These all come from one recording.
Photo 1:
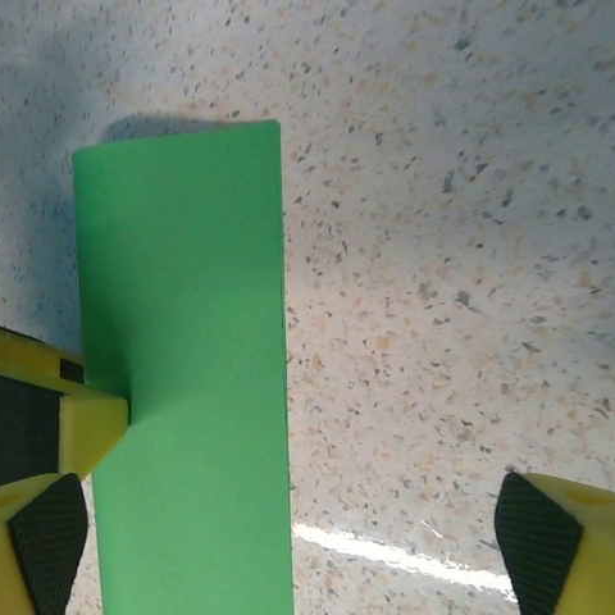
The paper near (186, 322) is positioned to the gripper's left.
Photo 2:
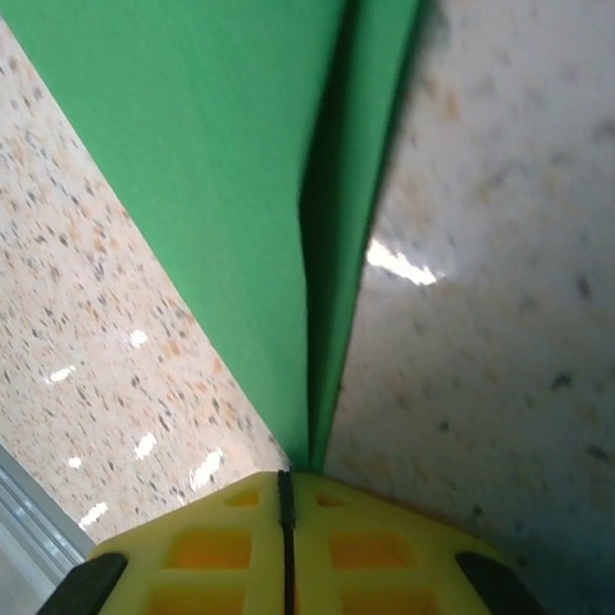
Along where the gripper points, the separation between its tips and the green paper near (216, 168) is 0.9 cm.
